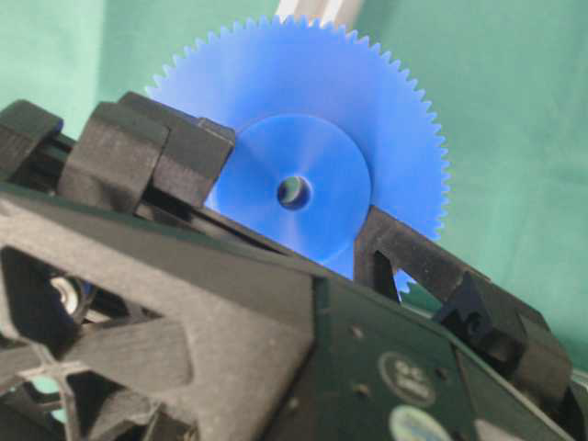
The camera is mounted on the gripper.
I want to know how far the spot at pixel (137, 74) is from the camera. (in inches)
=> It's about 11.1 inches away.
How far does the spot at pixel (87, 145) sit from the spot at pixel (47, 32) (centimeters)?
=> roughly 19.3 centimeters
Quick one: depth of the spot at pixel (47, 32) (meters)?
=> The spot at pixel (47, 32) sits about 0.276 meters away.
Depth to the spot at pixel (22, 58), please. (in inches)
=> That's 11.0 inches.
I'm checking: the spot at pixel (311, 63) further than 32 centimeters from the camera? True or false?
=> False
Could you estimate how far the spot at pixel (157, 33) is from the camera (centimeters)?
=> I'd estimate 27.6 centimeters.
